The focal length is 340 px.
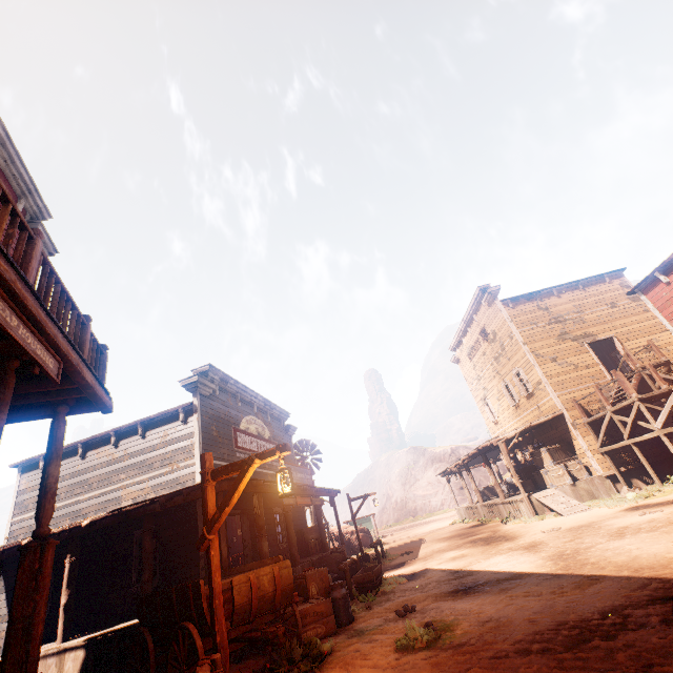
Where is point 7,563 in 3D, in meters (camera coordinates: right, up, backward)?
(-11.70, -8.07, -11.98)

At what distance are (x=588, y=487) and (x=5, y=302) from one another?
2062 cm

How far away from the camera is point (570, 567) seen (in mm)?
6852

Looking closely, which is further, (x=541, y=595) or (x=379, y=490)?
(x=379, y=490)

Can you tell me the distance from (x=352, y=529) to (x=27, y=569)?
2456 centimetres

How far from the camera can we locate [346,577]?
32.2 ft

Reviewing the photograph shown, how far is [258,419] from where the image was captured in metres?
17.8

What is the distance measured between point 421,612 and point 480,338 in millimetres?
20253

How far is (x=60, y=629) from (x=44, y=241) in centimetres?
1113

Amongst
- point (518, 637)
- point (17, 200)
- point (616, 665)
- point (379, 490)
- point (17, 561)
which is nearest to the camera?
point (616, 665)

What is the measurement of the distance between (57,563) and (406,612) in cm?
1210

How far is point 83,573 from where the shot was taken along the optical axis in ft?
36.5

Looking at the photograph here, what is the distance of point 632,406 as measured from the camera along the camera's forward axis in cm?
1489

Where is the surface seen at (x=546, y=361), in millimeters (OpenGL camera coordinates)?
(11612, -1368, -18625)

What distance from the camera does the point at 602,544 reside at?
7914 millimetres

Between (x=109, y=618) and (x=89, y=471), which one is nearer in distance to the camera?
(x=109, y=618)

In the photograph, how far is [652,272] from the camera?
12781mm

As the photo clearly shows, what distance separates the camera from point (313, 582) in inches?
309

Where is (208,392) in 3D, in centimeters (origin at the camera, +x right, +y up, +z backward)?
(-520, -229, -1370)

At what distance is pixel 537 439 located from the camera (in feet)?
66.2

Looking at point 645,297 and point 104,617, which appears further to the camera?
point 645,297

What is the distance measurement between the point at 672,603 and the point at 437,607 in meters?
3.95

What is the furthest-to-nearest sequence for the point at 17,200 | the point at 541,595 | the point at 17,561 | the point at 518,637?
the point at 17,561 > the point at 17,200 > the point at 541,595 > the point at 518,637
